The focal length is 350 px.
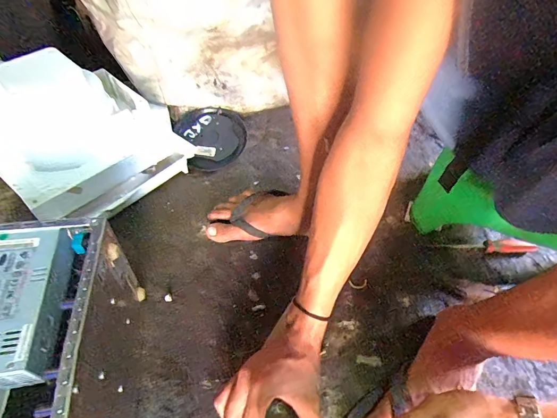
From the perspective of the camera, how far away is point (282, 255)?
566mm

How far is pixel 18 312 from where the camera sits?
305mm

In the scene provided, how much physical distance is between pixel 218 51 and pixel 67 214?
1.332 feet

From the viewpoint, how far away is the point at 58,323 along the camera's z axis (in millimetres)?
321

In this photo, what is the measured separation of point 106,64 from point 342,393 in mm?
765

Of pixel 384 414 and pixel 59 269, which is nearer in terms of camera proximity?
pixel 59 269

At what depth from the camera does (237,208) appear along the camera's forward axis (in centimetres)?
58.8

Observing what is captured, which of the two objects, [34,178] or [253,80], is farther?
[253,80]

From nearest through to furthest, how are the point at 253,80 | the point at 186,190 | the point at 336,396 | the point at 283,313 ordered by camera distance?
the point at 336,396, the point at 283,313, the point at 186,190, the point at 253,80

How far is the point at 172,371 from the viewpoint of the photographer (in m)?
0.460

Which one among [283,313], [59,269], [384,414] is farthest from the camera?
[283,313]

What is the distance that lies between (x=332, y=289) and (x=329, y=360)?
140mm

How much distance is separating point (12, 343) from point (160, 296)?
0.232m

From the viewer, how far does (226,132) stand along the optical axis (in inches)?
28.58

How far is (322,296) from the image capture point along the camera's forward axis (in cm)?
40.3

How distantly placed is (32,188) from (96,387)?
0.313m

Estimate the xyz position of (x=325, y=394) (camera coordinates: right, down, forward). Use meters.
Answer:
(0.062, 0.243, 0.454)

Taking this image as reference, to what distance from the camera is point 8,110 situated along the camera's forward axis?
51.2cm

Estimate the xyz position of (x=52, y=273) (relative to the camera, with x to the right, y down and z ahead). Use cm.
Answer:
(-22.0, 6.3, 33.7)

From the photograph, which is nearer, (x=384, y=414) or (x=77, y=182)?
(x=384, y=414)

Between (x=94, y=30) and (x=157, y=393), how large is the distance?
0.708 m

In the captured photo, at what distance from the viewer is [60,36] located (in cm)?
68.3

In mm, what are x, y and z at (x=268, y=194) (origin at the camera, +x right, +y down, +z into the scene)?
(-17, -25, 603)
